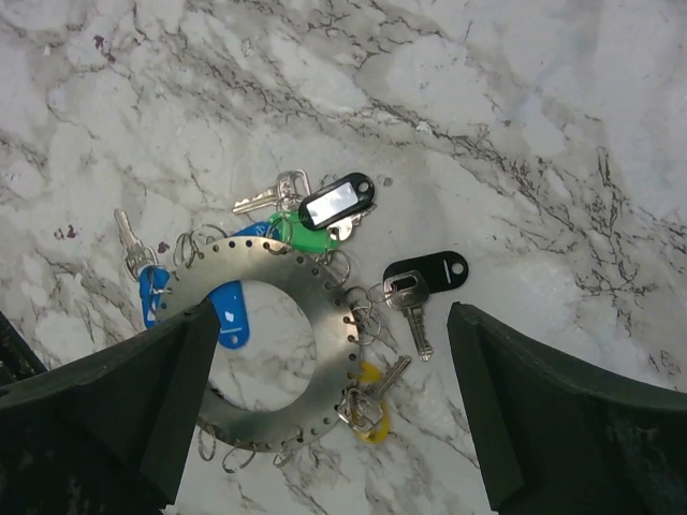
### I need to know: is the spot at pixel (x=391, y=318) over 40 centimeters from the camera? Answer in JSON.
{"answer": false}

